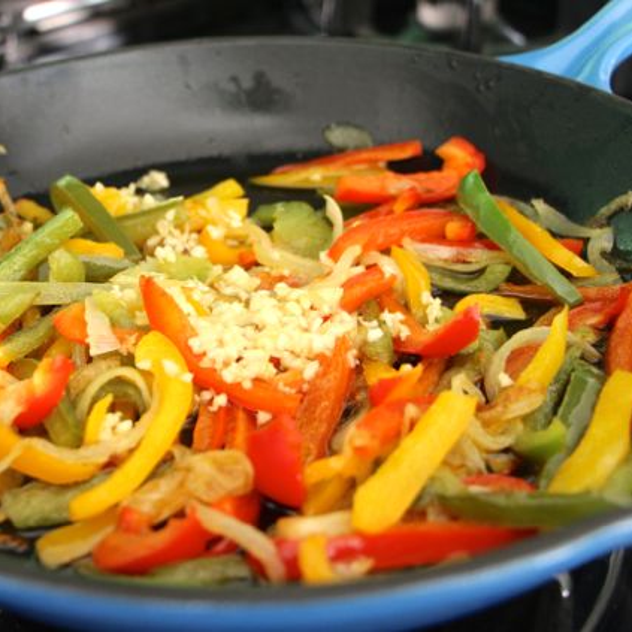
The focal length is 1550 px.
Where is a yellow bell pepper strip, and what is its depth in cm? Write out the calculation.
Pixel: (156, 432)
Opposite edges: (84, 519), (180, 353)
Apparent size = √((180 − 84)² + (519 − 353)²) = 192 px
Real size ≈ 5.6 cm
Depth = focal length × real size / apparent size = 1550 × 5.6 / 192 = 45.2 cm
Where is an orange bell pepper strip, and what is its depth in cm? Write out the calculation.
Pixel: (203, 374)
Opposite edges: (139, 289), (292, 413)
Apparent size = √((292 − 139)² + (413 − 289)²) = 197 px
Real size ≈ 6.1 cm
Depth = focal length × real size / apparent size = 1550 × 6.1 / 197 = 48.0 cm
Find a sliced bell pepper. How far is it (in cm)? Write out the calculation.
Pixel: (405, 546)
Opposite edges: (280, 555), (531, 534)
Apparent size = √((531 − 280)² + (555 − 534)²) = 252 px
Real size ≈ 6.7 cm
Depth = focal length × real size / apparent size = 1550 × 6.7 / 252 = 41.2 cm
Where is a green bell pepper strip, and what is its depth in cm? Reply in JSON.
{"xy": [528, 507], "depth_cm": 40.9}
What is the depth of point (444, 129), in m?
0.613
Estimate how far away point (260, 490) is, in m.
0.445
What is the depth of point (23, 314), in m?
0.513
